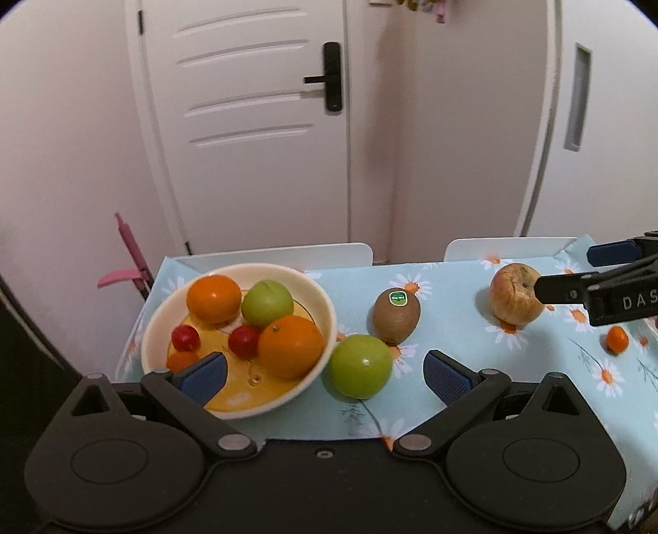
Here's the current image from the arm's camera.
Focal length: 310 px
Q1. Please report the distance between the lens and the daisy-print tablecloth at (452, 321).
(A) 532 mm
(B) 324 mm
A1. B

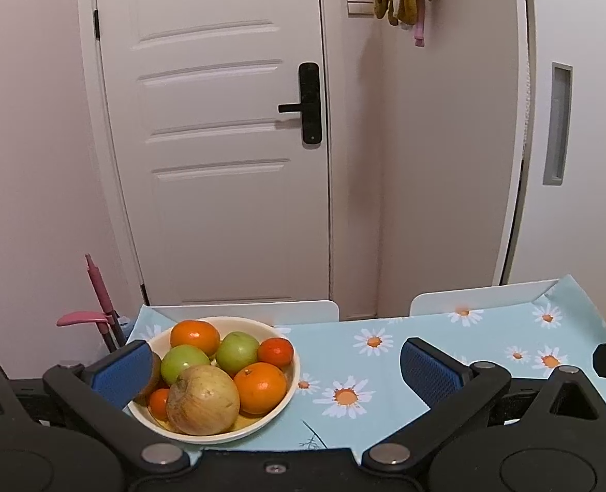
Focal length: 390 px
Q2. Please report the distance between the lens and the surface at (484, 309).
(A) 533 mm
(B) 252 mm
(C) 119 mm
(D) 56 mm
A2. A

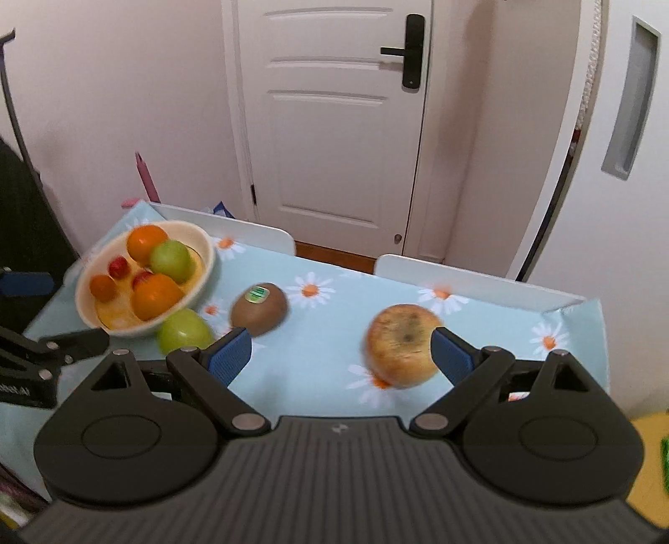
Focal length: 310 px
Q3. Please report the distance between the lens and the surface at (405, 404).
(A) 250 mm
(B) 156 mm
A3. A

